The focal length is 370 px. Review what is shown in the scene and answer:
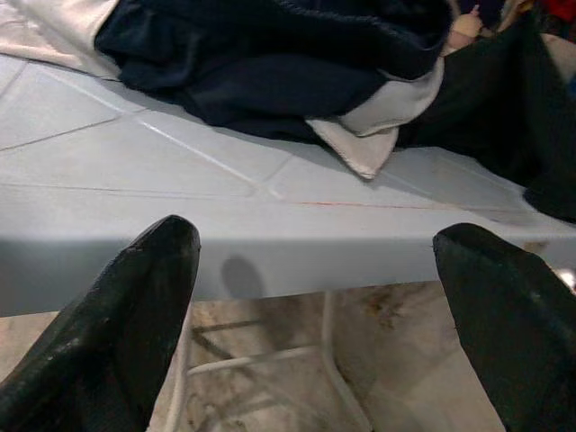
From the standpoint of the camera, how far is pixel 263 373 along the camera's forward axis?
3.032 feet

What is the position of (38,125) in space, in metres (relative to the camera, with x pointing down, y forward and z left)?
(-0.049, 0.204, 0.141)

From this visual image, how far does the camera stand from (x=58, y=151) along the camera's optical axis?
186 mm

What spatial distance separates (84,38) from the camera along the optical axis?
26.3cm

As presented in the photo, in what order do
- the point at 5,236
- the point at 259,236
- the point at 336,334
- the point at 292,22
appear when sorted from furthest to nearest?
the point at 336,334 > the point at 292,22 > the point at 259,236 > the point at 5,236

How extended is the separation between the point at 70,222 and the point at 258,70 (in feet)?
0.52

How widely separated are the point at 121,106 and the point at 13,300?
15.5cm

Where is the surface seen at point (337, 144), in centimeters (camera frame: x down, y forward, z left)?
(-4.9, 25.9, -3.5)

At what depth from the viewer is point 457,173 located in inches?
13.08

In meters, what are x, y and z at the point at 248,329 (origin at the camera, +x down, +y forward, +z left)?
(0.333, 1.025, 0.110)

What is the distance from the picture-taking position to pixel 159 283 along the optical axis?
0.239ft

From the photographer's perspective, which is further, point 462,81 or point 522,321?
point 462,81

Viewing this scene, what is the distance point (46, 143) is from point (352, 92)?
19.1cm

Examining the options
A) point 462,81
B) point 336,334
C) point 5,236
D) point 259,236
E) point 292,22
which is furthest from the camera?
point 336,334

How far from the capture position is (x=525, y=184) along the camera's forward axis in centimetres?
36.7

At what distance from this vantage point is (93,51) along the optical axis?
27.1 cm

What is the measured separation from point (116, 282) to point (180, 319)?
2.8 centimetres

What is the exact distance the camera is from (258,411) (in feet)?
2.77

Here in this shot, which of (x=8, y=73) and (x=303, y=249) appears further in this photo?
(x=8, y=73)

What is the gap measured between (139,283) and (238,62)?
0.21m

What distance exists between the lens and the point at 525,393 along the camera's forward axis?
0.07 metres

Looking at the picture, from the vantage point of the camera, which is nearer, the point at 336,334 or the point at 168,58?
the point at 168,58

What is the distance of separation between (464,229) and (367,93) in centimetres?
18.8
